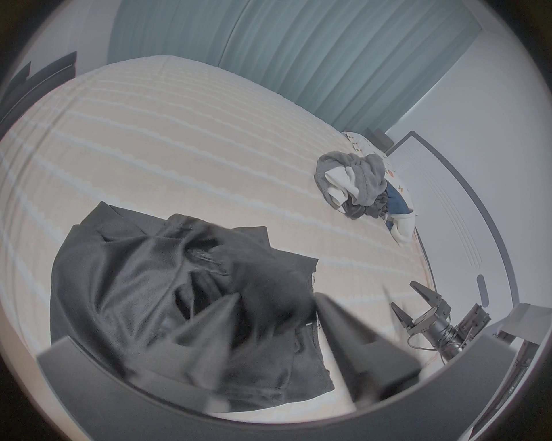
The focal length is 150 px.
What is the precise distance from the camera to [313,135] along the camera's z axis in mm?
607

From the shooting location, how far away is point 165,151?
8.31 inches

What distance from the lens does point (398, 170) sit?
925 mm

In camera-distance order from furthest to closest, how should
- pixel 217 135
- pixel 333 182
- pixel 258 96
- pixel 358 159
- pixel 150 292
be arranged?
1. pixel 258 96
2. pixel 358 159
3. pixel 333 182
4. pixel 217 135
5. pixel 150 292

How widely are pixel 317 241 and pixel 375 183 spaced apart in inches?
8.80

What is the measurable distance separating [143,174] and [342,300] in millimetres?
381

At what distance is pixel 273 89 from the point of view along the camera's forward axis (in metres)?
1.07

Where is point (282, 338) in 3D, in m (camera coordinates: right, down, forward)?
(0.009, 0.144, 0.153)

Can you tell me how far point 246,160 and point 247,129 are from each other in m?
0.14

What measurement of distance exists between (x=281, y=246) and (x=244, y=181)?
0.13 meters

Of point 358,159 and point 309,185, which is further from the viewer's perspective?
point 358,159

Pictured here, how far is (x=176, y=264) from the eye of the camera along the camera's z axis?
0.437 ft

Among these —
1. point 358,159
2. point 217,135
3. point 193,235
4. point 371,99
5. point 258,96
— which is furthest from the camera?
point 371,99

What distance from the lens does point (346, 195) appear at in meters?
0.34

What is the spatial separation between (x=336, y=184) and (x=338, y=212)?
0.238ft

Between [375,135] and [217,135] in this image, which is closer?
[217,135]

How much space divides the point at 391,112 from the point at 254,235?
178.5 cm

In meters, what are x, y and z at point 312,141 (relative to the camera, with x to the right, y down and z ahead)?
(0.154, -0.324, 0.560)

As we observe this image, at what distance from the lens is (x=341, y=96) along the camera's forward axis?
103.7 centimetres

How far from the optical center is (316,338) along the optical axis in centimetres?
17.4

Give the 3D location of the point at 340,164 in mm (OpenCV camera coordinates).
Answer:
(185, -159, 388)

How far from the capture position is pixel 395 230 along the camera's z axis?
1.548 ft
